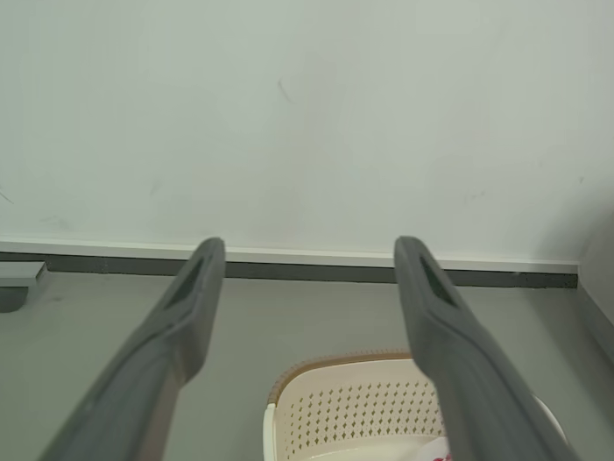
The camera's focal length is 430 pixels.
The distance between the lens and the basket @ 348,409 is 53.5 cm.
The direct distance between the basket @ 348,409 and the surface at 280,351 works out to 16.1 cm.
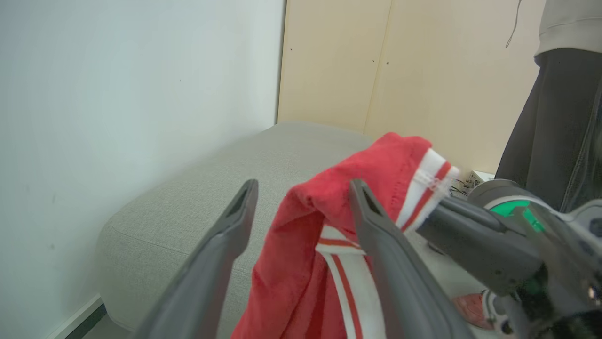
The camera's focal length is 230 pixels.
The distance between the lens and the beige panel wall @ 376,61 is 116.0 cm.
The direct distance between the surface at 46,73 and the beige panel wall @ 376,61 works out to 120.2 cm.
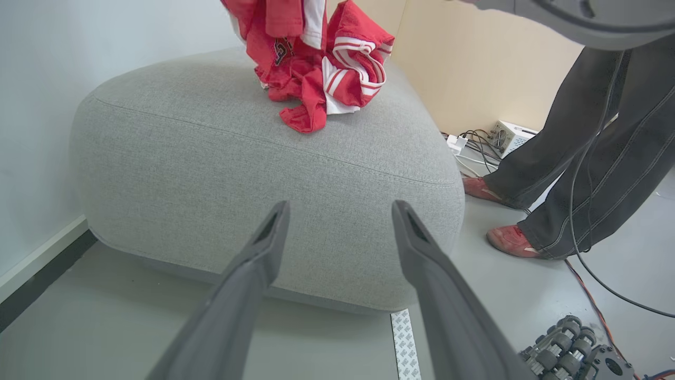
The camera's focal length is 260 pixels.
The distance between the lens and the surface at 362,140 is 33.2 cm.
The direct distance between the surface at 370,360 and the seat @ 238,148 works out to 39.2 cm.
